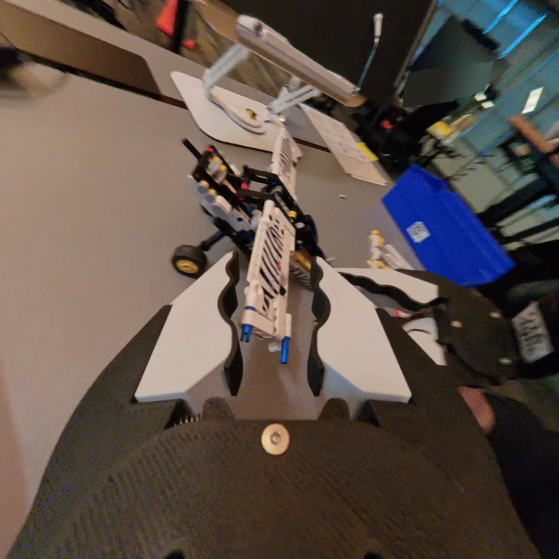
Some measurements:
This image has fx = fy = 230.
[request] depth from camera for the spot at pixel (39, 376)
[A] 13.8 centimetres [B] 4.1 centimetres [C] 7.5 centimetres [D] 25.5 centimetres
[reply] A
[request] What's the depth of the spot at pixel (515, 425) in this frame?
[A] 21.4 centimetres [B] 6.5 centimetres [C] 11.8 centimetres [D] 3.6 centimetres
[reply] A
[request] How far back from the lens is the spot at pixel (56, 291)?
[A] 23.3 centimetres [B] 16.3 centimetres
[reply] B
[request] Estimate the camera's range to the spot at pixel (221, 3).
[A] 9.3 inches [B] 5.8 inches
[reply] A
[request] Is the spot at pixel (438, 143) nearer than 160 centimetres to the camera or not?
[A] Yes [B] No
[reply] B
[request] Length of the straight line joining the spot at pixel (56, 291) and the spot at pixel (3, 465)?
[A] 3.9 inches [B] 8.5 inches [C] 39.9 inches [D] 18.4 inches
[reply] A
